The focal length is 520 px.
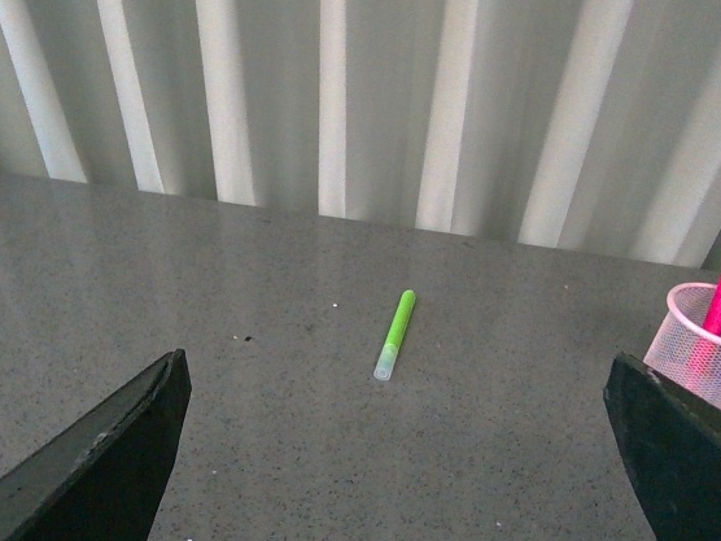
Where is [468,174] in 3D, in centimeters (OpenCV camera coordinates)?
(14.0, -12.5, 67.5)

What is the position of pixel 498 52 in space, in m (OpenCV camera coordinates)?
(0.159, -0.251, 0.595)

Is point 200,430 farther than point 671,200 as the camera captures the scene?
No

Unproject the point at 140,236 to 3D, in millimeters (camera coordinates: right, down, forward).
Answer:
(-294, -45, 683)

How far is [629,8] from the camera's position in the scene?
20.79 inches

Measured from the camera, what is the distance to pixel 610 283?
2.125ft

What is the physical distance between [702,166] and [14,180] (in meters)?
0.992

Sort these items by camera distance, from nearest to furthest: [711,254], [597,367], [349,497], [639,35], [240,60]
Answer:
[349,497] → [597,367] → [639,35] → [240,60] → [711,254]

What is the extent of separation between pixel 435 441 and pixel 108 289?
1.299 feet

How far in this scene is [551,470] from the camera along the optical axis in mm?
407

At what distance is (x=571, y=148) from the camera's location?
24.81 inches

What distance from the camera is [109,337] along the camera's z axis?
50.9cm

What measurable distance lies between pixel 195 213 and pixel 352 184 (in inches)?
9.29

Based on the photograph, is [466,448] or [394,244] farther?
[394,244]

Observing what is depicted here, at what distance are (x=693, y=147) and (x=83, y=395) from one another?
0.711 metres

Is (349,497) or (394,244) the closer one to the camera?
(349,497)

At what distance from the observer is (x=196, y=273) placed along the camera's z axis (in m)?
0.616

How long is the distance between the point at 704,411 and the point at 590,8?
1.913 feet

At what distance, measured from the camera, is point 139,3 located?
2.119 ft

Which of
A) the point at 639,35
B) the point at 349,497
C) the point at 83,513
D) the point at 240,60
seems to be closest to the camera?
the point at 83,513

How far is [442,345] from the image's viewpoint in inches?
20.68

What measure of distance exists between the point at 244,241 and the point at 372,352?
269 mm

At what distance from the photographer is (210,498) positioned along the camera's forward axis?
36.8cm
